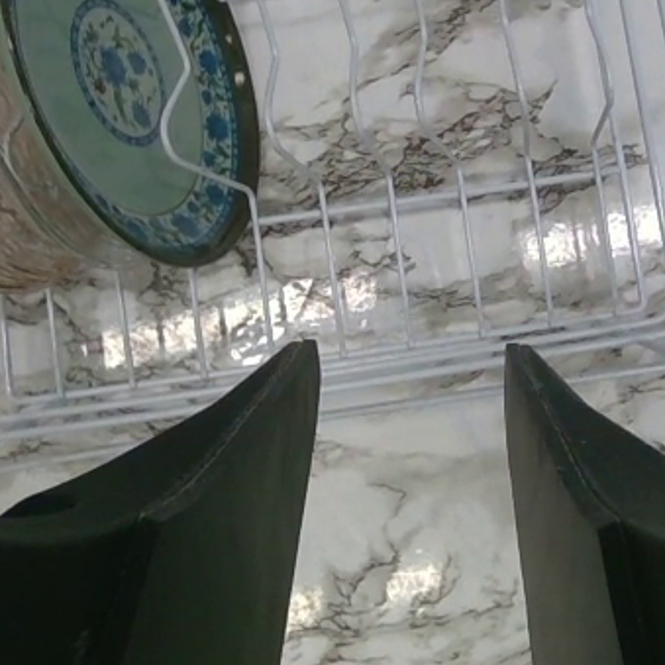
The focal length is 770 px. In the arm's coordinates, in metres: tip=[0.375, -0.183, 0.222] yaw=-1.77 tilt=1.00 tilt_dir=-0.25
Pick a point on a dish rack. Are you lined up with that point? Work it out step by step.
Dish rack: pixel (518, 163)
Going straight down, the gripper lands at: (395, 360)
Offset right in the picture ≈ 0.058 m
Offset up in the picture ≈ 0.091 m
Picture right, in the arm's axes = (cos(yaw), sin(yaw)) = (cos(-1.77), sin(-1.77)) = (-0.198, -0.980)
Picture up, in the arm's axes = (-sin(yaw), cos(yaw)) = (0.980, -0.198)
Move = offset right × picture right + offset up × picture up = 0.058 × (-0.198, -0.980) + 0.091 × (0.980, -0.198) = (0.078, -0.075) m
New position = tip + move = (0.375, -0.183) + (0.078, -0.075) = (0.453, -0.258) m
Distance to move = √(0.078² + (-0.075)²) = 0.108 m
Lined up (within 0.02 m)? 0.108 ≥ 0.02, so no
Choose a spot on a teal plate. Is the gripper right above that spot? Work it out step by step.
Teal plate: pixel (95, 51)
Going straight down, the gripper lands at: (395, 360)
Offset right in the picture ≈ -0.105 m
Offset up in the picture ≈ 0.106 m
Picture right, in the arm's axes = (cos(yaw), sin(yaw)) = (cos(-1.77), sin(-1.77)) = (-0.198, -0.980)
Picture up, in the arm's axes = (-sin(yaw), cos(yaw)) = (0.980, -0.198)
Move = offset right × picture right + offset up × picture up = -0.105 × (-0.198, -0.980) + 0.106 × (0.980, -0.198) = (0.125, 0.082) m
New position = tip + move = (0.375, -0.183) + (0.125, 0.082) = (0.500, -0.101) m
Distance to move = √(0.125² + 0.082²) = 0.149 m
Lined up (within 0.02 m)? 0.149 ≥ 0.02, so no
